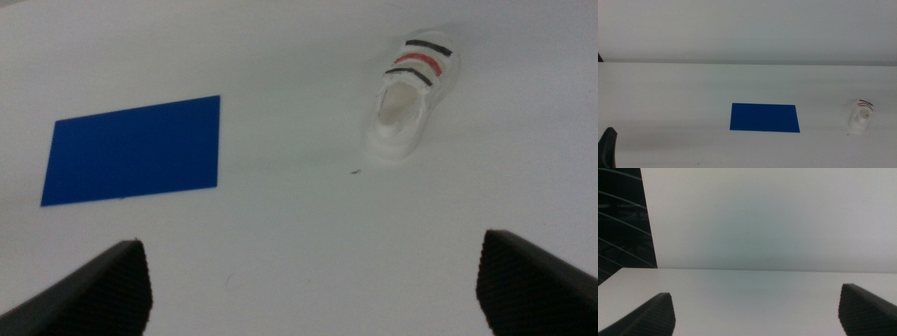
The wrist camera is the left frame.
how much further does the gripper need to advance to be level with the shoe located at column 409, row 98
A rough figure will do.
~26 centimeters

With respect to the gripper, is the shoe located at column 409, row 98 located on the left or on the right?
right

